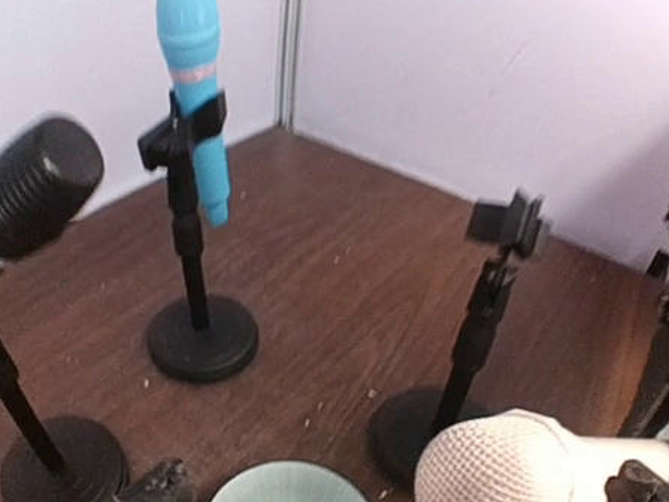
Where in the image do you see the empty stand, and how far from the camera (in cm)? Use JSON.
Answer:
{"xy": [486, 310], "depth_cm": 29.6}

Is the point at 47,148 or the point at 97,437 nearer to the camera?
the point at 47,148

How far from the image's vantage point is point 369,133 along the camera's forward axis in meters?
0.87

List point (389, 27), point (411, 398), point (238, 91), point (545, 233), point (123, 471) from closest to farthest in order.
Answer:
point (545, 233)
point (123, 471)
point (411, 398)
point (389, 27)
point (238, 91)

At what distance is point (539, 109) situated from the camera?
670 millimetres

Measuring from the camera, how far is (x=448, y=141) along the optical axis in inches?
30.86

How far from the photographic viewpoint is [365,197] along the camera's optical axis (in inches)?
28.27

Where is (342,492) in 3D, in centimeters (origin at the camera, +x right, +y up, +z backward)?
(0.2, -16.1, -31.1)

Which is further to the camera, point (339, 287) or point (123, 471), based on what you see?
point (339, 287)

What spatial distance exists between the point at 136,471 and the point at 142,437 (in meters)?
0.03

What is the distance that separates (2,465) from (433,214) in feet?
1.96

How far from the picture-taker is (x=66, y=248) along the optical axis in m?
0.58

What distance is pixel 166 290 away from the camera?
53.2 centimetres

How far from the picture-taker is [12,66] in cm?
49.2

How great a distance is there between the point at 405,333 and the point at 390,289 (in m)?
0.07

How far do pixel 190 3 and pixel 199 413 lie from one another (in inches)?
12.67

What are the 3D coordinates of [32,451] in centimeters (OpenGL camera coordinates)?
(-24.8, -16.0, -33.8)

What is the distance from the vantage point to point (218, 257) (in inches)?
23.00
